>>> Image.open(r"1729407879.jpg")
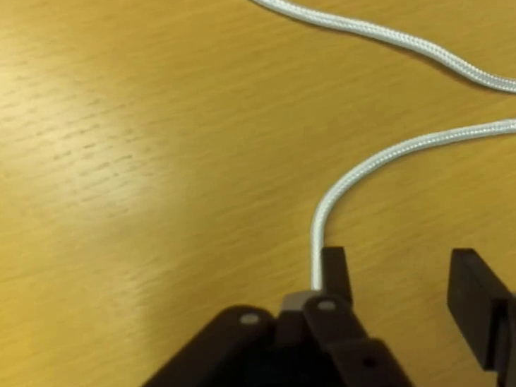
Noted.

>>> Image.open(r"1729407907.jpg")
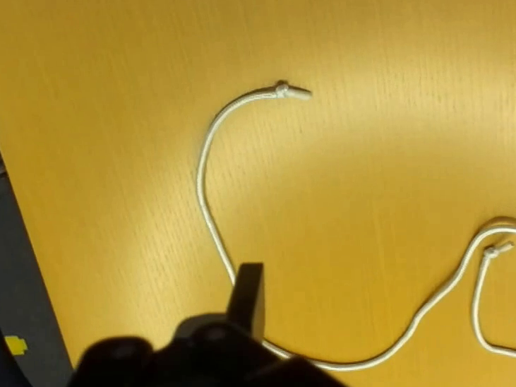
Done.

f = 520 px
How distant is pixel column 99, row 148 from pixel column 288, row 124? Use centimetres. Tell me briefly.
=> 16.8 centimeters
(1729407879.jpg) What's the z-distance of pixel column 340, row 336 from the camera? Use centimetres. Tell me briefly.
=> Somewhere near 11.1 centimeters.
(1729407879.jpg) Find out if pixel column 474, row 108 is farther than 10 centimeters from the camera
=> yes
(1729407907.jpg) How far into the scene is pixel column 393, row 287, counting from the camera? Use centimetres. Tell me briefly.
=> 50.8 centimeters, roughly.
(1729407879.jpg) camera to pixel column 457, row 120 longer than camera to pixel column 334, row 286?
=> yes
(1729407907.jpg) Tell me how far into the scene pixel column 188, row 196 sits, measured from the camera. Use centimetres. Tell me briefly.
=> About 48.4 centimeters.
